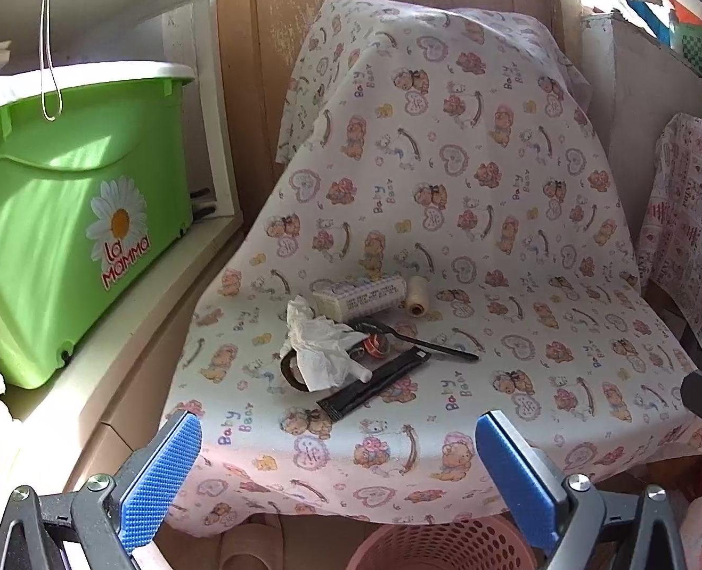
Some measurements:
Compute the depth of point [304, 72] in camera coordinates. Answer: 17.6 inches
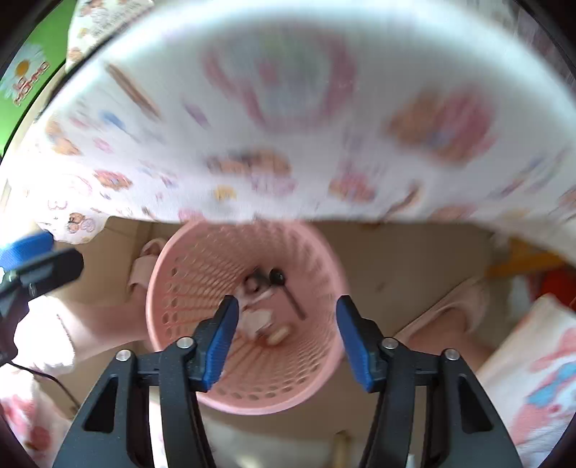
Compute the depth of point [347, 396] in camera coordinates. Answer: 14.5 inches
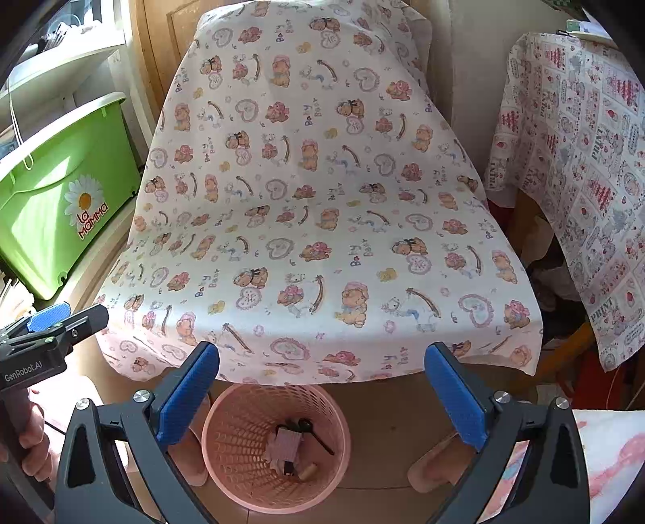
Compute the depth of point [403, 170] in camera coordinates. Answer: 13.5 inches
